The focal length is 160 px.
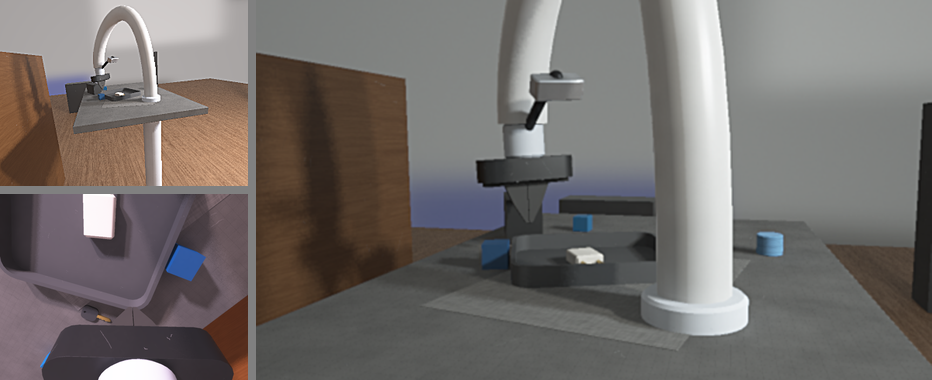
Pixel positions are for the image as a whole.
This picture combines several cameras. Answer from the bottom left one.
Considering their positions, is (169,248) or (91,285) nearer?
(169,248)

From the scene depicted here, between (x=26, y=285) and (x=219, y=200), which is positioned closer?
(x=219, y=200)

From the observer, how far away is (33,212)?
0.18 meters

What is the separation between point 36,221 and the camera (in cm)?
18.2

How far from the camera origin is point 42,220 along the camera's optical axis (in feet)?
0.59

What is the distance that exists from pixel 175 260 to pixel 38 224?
6.38 inches

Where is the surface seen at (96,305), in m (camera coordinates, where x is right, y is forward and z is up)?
(-0.041, 0.231, -0.028)

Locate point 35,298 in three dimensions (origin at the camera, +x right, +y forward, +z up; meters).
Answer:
(-0.131, 0.231, -0.017)

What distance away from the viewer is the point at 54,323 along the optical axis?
0.818 feet

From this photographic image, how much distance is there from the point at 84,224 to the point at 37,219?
0.198ft

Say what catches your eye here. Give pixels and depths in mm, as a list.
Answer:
- tray (90, 263): 200 mm
- cube (184, 262): 167 mm
- plug (99, 215): 162 mm
- key (92, 314): 234 mm

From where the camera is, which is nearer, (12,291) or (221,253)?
(221,253)

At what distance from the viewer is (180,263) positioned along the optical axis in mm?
168

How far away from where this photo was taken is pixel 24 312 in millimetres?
243

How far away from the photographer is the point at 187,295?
216 millimetres

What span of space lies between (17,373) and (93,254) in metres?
0.29

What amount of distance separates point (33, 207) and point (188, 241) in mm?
182

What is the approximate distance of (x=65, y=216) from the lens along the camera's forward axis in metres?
0.18
